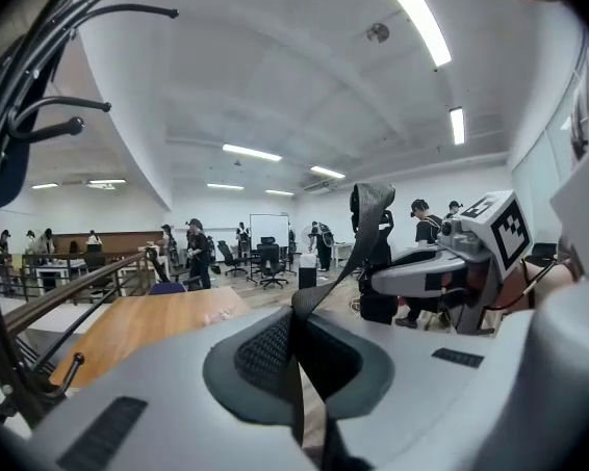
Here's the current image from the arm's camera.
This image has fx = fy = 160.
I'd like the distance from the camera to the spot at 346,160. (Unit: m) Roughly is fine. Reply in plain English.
From the lens, the spot at 346,160 is about 4.55 meters away.
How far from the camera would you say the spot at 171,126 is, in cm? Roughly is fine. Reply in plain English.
The spot at 171,126 lies at roughly 221 centimeters from the camera.
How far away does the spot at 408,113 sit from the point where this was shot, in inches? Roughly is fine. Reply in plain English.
From the lens, the spot at 408,113 is about 92 inches away.
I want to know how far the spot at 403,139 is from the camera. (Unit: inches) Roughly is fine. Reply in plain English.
The z-distance from the camera to the spot at 403,139 is 128 inches.
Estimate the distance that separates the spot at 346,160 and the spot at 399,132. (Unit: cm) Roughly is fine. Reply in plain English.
The real-world distance between the spot at 346,160 and the spot at 399,132 is approximately 182 centimeters.
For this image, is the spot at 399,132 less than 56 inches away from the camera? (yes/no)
No.
